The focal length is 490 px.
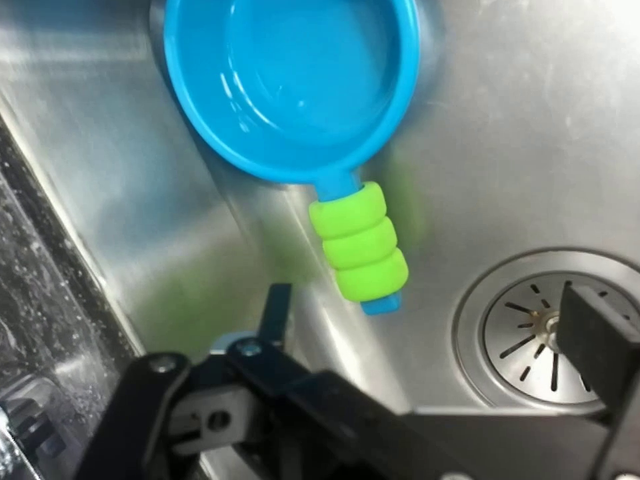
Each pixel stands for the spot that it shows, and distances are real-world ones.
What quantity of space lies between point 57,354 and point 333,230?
4.90 inches

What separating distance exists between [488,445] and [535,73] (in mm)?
194

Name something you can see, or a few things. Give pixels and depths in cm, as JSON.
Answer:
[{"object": "bright green handle", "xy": [363, 243], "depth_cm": 23.0}, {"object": "small blue pan", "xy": [306, 87], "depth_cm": 26.2}, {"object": "steel sink", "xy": [578, 173], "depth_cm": 23.3}]

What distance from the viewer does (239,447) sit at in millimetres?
116

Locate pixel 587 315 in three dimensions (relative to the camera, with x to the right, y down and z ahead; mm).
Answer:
(79, 22, 141)

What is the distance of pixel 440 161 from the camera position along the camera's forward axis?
257 millimetres

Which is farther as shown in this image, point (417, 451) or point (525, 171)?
point (525, 171)

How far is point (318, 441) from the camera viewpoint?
0.089 metres

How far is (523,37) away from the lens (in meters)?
0.223

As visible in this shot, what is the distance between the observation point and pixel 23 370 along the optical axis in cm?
20.4

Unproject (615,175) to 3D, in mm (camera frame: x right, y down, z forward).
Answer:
(140, -31, 227)

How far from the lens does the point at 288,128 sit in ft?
0.876

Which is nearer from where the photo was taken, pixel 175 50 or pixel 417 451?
pixel 417 451

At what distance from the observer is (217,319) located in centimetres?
25.2

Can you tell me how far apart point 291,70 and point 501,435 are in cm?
22.0

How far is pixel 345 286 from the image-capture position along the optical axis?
0.786 feet

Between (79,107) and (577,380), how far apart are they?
0.288 m

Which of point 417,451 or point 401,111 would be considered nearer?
point 417,451
